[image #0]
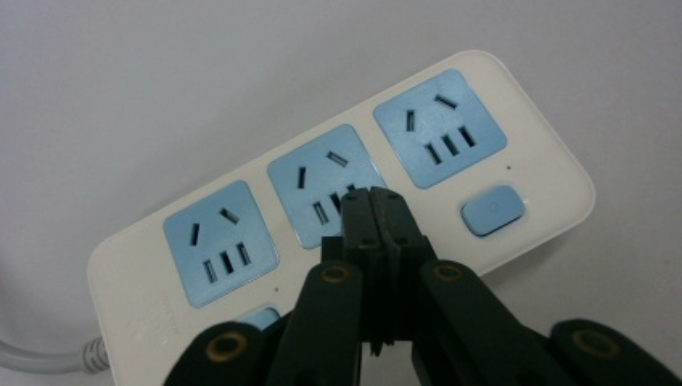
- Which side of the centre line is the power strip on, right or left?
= right
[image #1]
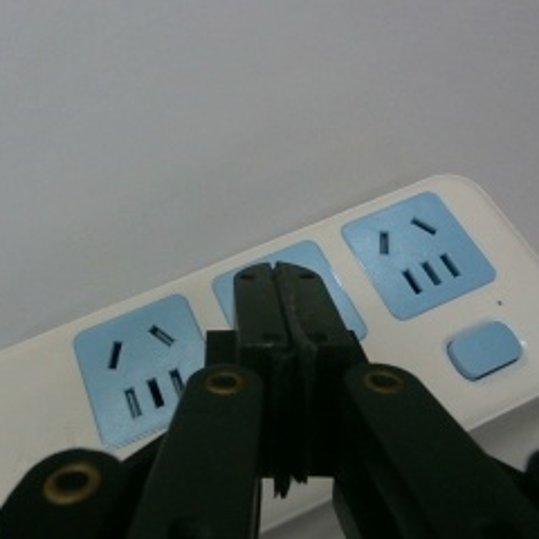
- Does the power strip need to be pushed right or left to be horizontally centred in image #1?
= left
